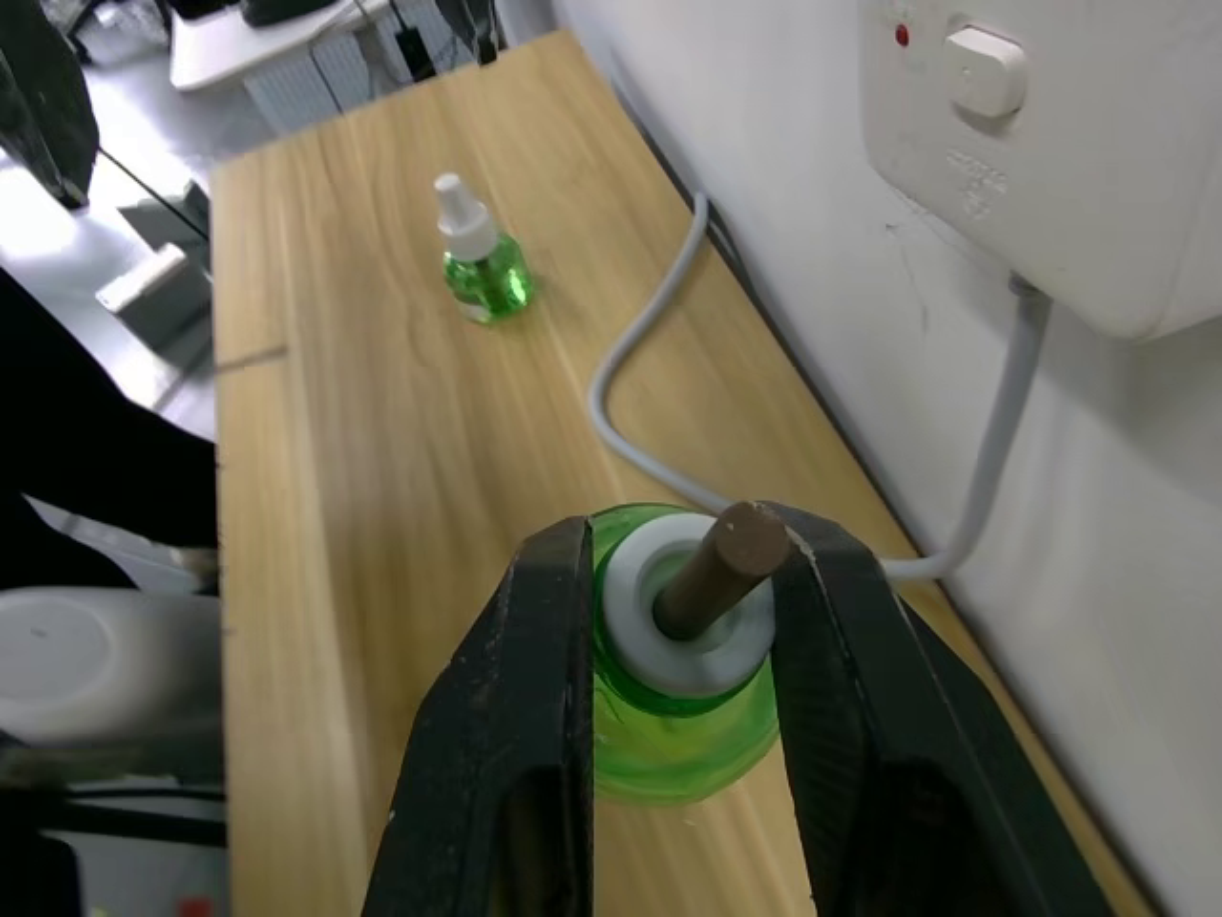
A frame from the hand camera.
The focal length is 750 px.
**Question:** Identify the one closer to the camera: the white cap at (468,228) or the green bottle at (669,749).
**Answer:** The green bottle, it seems.

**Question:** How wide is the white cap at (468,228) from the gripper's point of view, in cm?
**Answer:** Approximately 2.6 centimetres.

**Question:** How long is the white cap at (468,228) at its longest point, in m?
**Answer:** I'd put the white cap at (468,228) at 0.042 metres.

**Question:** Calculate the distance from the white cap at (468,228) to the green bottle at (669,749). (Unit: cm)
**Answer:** I get 31.5 centimetres.

